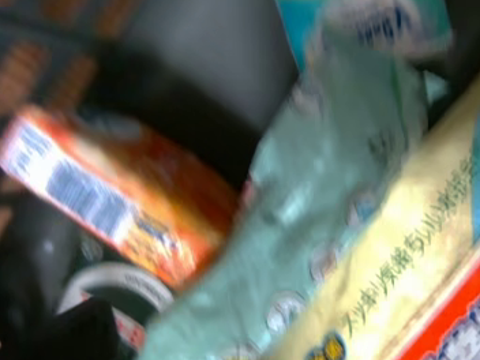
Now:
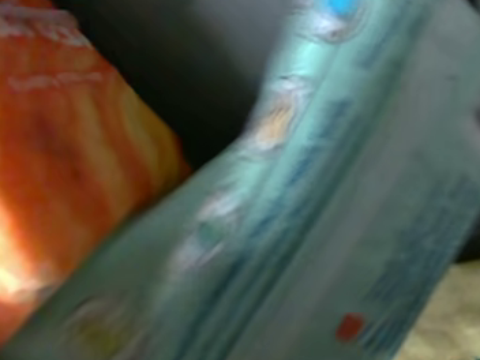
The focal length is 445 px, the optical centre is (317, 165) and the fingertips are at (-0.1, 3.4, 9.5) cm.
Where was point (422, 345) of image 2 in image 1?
[423, 181]
